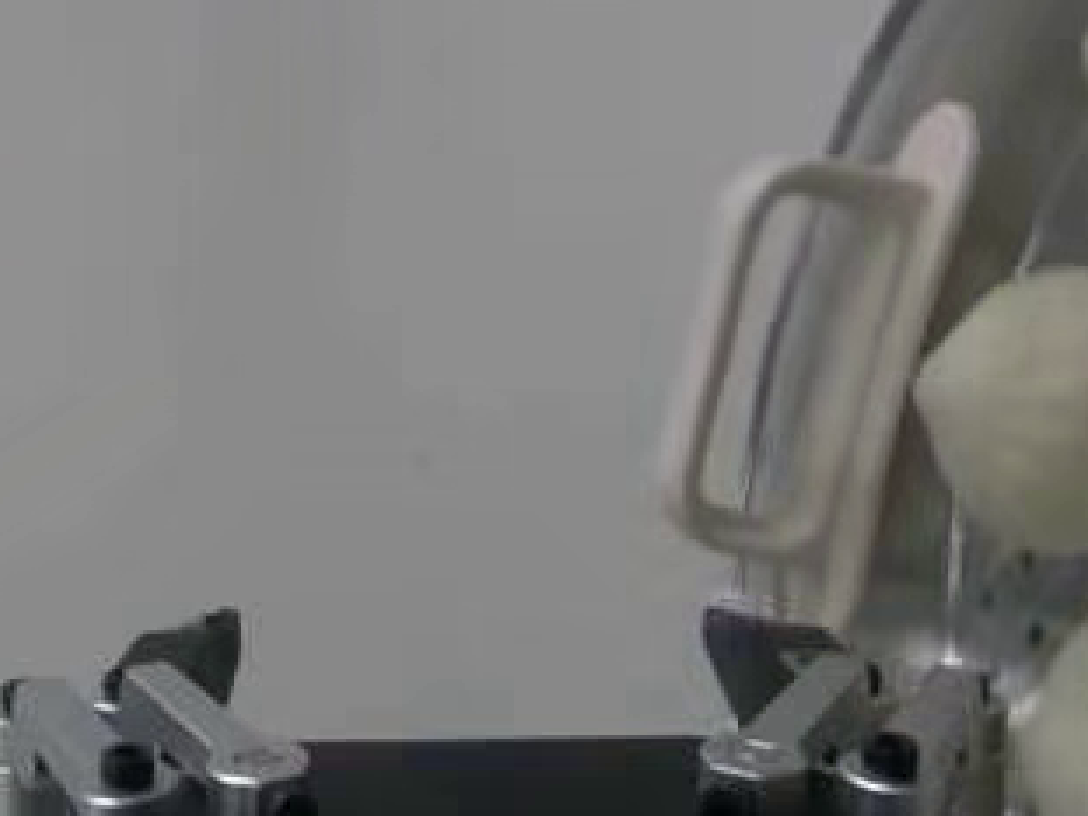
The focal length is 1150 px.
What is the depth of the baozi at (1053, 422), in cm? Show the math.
Real span ~ 7.5 cm
Opposite edges: (1053, 267), (1053, 555)
Span in the image = 555 - 267 = 288 px
Depth = focal length * real span / span in the image = 1150 * 7.5 / 288 = 29.9 cm
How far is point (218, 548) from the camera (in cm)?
59.6
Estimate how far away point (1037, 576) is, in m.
0.329
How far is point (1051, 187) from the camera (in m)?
0.347
